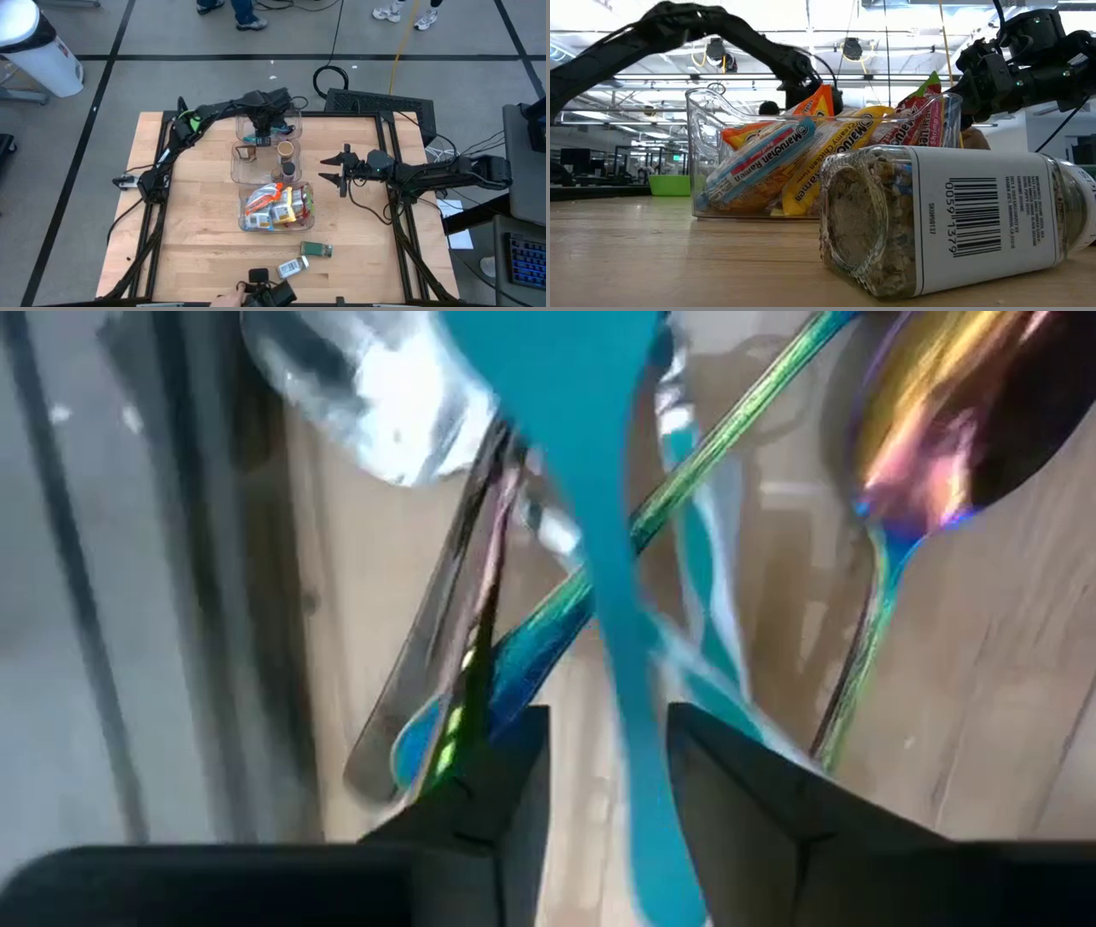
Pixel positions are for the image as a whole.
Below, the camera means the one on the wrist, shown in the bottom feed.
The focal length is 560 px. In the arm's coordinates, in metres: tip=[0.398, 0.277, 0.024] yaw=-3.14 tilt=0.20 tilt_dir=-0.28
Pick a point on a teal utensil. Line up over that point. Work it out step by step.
Teal utensil: pixel (597, 550)
Where the gripper would land: (612, 682)
Offset right in the image ≈ -0.001 m
Offset up in the image ≈ 0.036 m
Image right, in the arm's axes = (cos(yaw), sin(yaw)) = (cos(-3.14), sin(-3.14)) = (-1.000, -0.002)
Image up, in the arm's axes = (-sin(yaw), cos(yaw)) = (0.002, -1.000)
Move = offset right × image right + offset up × image up = -0.001 × (-1.000, -0.002) + 0.036 × (0.002, -1.000) = (0.001, -0.036) m
Goal = tip + move = (0.398, 0.277) + (0.001, -0.036) = (0.399, 0.241) m
Length of the move = √(0.001² + (-0.036)²) = 0.036 m
Lined up to begin with (within 0.02 m)? 0.036 ≥ 0.02, so no
